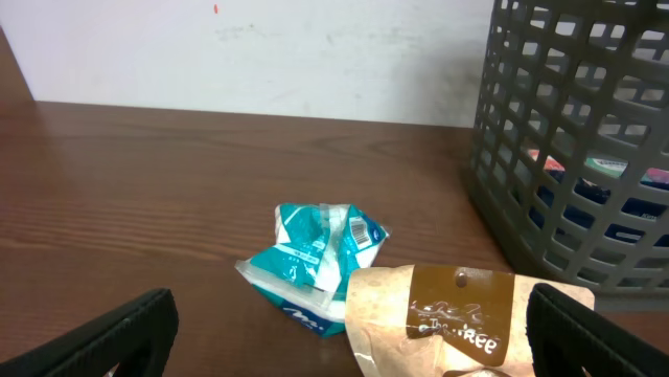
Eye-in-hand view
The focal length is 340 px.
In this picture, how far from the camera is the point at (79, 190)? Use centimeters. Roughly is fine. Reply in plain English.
It's roughly 40 centimetres from the lens.
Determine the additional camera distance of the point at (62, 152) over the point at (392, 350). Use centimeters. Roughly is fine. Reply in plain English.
Something like 25 centimetres.
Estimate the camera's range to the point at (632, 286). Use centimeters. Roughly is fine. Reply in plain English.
Estimated at 25 centimetres.
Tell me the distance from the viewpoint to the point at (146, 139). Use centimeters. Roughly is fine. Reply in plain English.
Close to 52 centimetres.
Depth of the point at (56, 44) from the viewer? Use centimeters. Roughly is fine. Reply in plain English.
57 centimetres from the camera.
